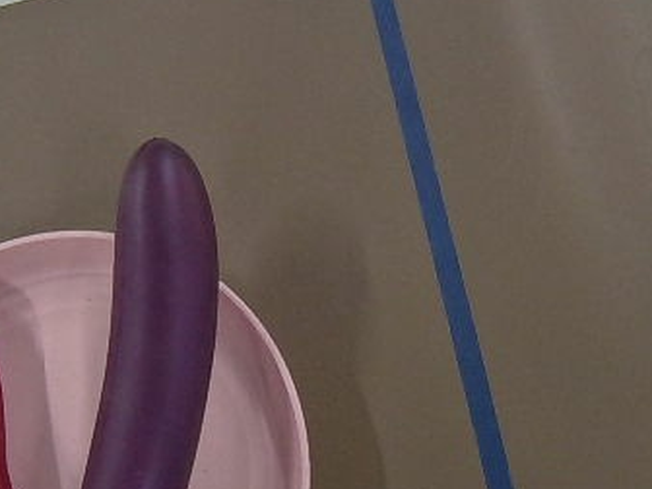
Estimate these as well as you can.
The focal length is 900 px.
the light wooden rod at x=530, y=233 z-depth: Not in this picture
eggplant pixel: x=148, y=400
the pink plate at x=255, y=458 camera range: 14 inches
